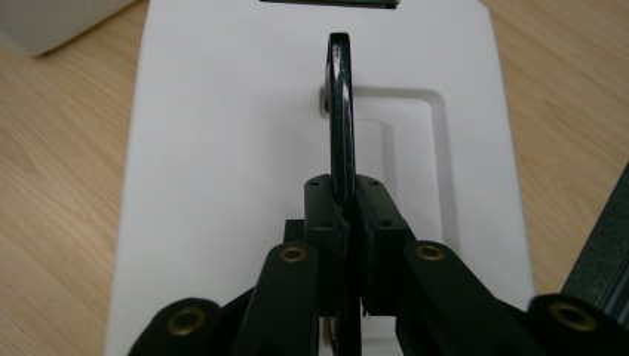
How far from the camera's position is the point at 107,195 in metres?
0.213

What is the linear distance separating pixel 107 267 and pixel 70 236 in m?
0.032

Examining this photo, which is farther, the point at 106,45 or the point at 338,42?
the point at 106,45

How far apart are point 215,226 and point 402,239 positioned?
3.87 inches

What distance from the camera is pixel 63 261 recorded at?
7.93 inches

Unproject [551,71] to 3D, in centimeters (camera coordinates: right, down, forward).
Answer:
(19.5, -8.7, 26.4)

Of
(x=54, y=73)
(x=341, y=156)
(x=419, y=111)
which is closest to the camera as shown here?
(x=341, y=156)

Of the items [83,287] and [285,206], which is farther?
[83,287]

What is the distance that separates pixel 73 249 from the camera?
20.4 cm

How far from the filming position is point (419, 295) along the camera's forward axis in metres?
0.062

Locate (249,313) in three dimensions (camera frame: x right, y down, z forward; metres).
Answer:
(-0.011, 0.023, 0.054)

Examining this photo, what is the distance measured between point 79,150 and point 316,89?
170mm

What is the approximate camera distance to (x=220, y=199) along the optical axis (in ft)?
0.503

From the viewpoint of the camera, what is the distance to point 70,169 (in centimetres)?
21.5

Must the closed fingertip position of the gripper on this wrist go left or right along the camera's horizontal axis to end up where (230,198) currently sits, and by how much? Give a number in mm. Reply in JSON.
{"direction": "left", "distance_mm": 49}

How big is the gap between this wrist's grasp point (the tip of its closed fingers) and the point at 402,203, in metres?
0.078

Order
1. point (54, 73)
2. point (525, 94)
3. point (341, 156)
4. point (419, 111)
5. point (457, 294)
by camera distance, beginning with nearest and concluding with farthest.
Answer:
point (457, 294)
point (341, 156)
point (419, 111)
point (54, 73)
point (525, 94)

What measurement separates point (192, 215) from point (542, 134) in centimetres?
25.9

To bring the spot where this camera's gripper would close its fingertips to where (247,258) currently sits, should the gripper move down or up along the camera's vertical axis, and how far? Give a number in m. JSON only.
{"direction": "down", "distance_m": 0.030}

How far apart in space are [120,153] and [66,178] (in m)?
0.038

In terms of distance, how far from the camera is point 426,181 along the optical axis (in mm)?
184

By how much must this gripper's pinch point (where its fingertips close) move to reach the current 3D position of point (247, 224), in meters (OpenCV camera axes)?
(-0.040, 0.016, 0.039)

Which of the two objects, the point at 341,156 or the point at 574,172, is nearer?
the point at 341,156

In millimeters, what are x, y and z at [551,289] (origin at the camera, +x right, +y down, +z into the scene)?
(163, 77, 220)

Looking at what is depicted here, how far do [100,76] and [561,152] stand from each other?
0.351 meters

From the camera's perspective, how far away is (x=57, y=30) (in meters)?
0.221

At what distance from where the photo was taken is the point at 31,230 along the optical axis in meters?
0.204
